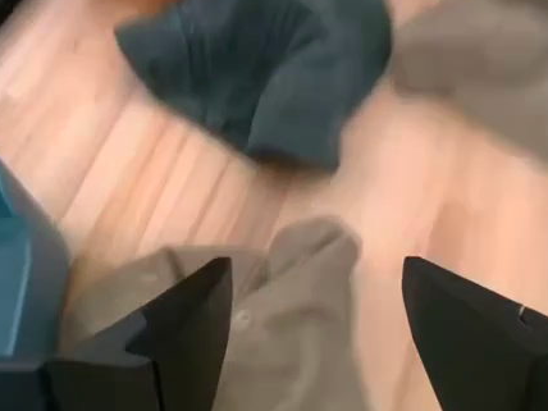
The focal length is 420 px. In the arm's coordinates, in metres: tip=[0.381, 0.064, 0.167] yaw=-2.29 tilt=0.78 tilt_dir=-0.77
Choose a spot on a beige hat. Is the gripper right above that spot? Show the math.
Beige hat: pixel (288, 389)
Going straight down, the gripper lands at: (293, 335)
Error right in the picture ≈ -0.002 m
Error up in the picture ≈ -0.026 m
Picture right, in the arm's axes = (cos(yaw), sin(yaw)) = (cos(-2.29), sin(-2.29)) = (-0.659, -0.752)
Picture up, in the arm's axes = (-sin(yaw), cos(yaw)) = (0.752, -0.659)
Move = error right × picture right + error up × picture up = -0.002 × (-0.659, -0.752) + (-0.026) × (0.752, -0.659) = (-0.018, 0.019) m
Goal = tip + move = (0.381, 0.064) + (-0.018, 0.019) = (0.363, 0.083) m
Distance to move = √((-0.018)² + 0.019²) = 0.026 m
Lined up (within 0.02 m)? 0.026 ≥ 0.02, so no
